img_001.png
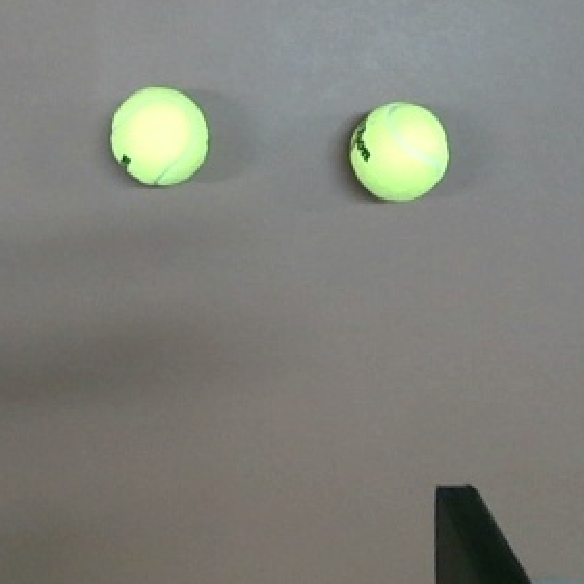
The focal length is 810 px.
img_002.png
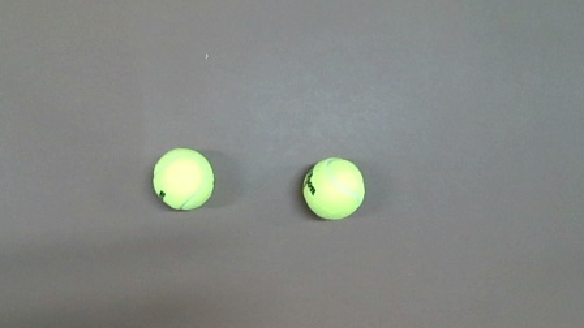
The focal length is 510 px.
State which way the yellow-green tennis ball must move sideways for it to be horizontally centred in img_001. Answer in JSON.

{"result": "right"}

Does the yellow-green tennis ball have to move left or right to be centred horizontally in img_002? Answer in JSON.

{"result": "right"}

